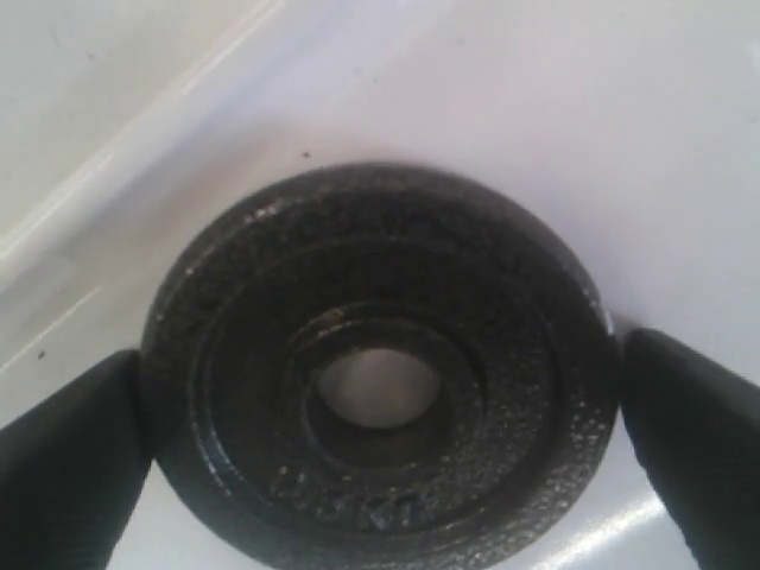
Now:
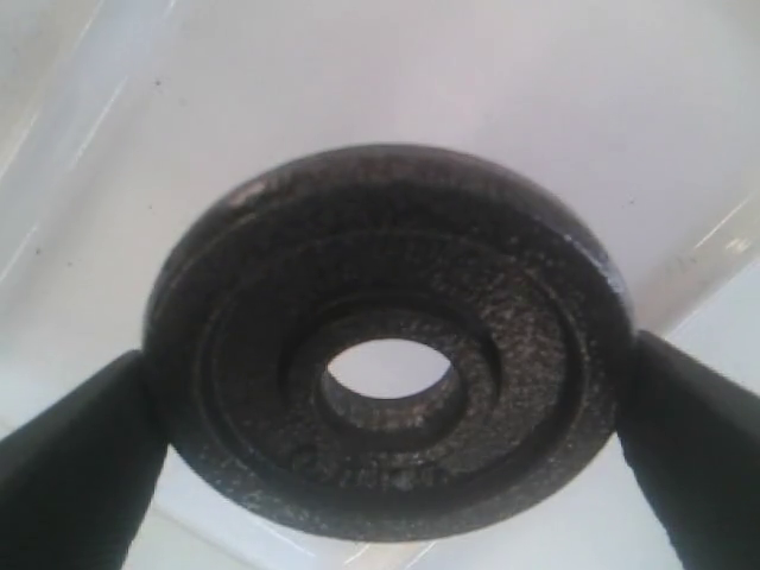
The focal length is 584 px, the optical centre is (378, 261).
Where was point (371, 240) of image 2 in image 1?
moved
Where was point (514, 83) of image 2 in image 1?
out of view
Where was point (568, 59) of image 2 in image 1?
out of view
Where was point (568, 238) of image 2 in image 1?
moved
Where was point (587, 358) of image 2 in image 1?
moved
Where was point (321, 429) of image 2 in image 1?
moved
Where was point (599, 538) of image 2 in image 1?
out of view
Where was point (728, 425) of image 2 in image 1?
on the gripper
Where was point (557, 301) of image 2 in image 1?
moved
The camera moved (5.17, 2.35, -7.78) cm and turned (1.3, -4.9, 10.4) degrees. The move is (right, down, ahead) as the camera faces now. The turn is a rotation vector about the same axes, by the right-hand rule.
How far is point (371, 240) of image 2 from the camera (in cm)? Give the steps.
Same point in image 1: it moved, so can't triangulate
Estimated depth ≈ 8.8 cm
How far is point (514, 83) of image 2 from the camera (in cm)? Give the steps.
Same point in image 1: out of view, so can't triangulate
Estimated depth ≈ 17.7 cm
